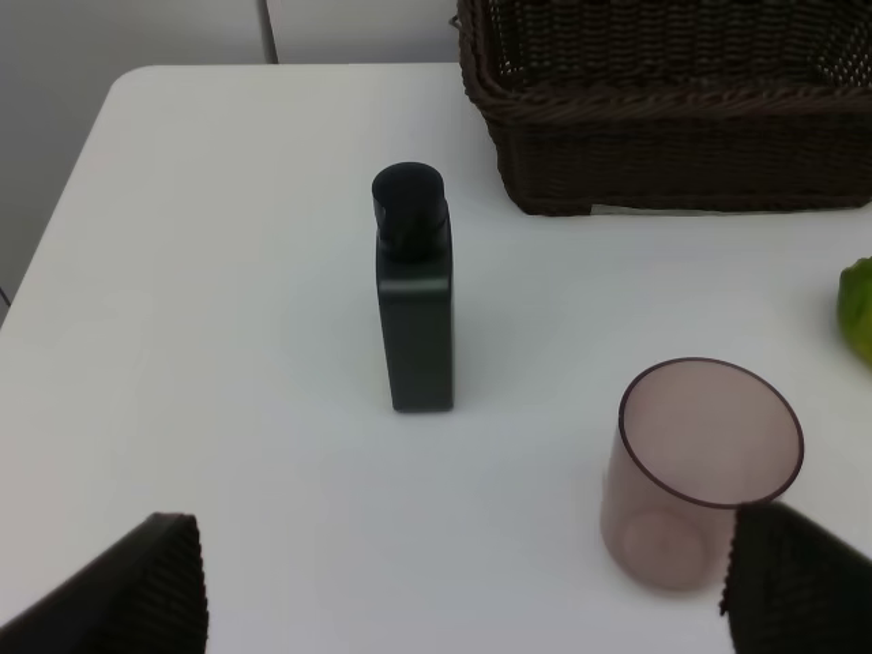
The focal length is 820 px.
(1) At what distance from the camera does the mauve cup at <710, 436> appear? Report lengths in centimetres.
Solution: It's about 35.0 cm away.
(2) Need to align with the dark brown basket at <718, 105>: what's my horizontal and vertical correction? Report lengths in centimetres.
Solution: 14.4 cm to the right and 1.3 cm up in the end effector's frame.
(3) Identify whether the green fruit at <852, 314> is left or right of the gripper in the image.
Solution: The answer is right.
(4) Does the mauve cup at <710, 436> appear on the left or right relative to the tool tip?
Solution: Right, as far as I can tell.
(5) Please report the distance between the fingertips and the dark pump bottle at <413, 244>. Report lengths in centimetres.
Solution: My estimate: 23.5 cm.
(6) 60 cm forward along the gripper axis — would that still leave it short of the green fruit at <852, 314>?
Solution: No
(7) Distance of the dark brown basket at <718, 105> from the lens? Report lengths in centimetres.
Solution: Estimated at 44.1 cm.
